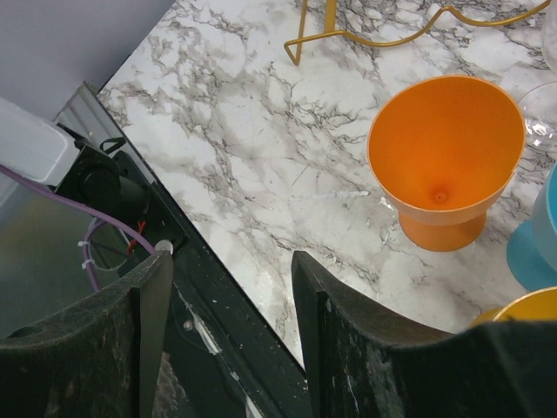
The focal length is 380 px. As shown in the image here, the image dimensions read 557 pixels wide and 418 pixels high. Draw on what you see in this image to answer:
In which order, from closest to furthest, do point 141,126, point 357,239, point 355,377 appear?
1. point 355,377
2. point 357,239
3. point 141,126

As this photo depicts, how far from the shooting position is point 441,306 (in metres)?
0.35

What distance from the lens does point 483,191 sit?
27.0cm

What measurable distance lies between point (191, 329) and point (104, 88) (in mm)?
441

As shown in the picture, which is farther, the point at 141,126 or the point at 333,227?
the point at 141,126

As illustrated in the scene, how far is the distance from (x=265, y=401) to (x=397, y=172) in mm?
266

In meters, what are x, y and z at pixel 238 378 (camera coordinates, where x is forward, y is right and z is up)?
(0.402, -0.044, -0.182)

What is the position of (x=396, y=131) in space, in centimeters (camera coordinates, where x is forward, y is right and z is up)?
(25.9, 7.8, 5.2)

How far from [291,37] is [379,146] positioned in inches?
12.31

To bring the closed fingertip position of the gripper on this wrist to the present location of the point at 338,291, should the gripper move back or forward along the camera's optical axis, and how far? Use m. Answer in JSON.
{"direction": "back", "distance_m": 0.047}

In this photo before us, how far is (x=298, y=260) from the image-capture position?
134mm

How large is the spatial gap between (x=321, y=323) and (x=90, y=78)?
0.71 metres

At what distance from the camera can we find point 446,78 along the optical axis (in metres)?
0.23

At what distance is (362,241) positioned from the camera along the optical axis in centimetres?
39.3

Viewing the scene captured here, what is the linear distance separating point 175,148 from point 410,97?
1.187 feet

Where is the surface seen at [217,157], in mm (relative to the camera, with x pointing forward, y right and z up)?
(491, -81, 68)

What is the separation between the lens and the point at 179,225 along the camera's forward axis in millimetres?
486

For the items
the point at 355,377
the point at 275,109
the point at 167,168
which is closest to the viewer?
the point at 355,377

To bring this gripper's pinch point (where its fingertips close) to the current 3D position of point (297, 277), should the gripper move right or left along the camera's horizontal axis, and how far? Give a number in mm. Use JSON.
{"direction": "right", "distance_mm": 24}

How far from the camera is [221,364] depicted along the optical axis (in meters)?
0.41

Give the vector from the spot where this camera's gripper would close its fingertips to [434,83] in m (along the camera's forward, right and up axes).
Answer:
(0.090, 0.113, 0.096)

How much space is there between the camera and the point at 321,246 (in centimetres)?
40.7

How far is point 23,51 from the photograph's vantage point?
55.2cm

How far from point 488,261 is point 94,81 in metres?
0.66

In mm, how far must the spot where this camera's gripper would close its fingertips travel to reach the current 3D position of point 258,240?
290

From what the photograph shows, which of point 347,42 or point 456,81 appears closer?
point 456,81

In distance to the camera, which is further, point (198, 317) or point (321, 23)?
point (321, 23)
